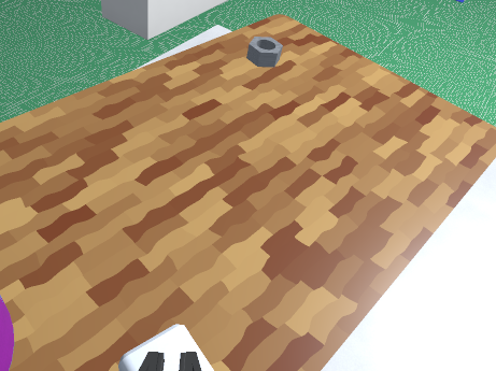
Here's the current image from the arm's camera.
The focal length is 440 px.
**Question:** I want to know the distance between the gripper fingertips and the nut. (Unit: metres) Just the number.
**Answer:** 0.279

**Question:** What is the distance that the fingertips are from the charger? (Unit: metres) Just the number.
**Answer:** 0.042

